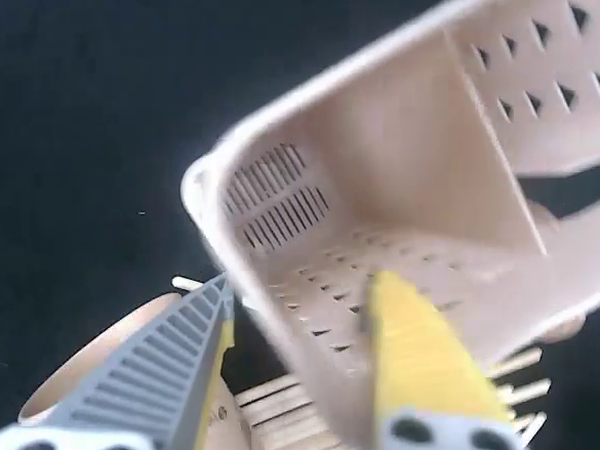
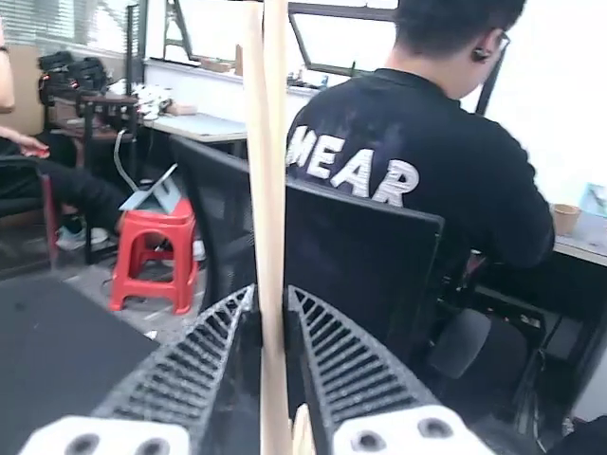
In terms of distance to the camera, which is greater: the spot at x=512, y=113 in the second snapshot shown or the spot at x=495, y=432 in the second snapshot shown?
spot at x=512, y=113 in the second snapshot shown
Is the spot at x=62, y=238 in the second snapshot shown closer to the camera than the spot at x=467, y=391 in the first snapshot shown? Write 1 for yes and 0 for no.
0
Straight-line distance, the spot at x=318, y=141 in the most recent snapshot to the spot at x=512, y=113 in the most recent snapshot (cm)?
141.5
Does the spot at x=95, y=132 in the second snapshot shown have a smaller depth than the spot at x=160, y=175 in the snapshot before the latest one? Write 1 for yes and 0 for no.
0
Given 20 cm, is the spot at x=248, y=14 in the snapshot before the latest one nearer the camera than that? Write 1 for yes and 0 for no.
0
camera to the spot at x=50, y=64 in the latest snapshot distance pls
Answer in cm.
204.0
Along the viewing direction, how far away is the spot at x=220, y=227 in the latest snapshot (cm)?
74.0
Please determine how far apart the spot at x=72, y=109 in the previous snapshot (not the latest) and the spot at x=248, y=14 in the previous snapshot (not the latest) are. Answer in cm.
10.2
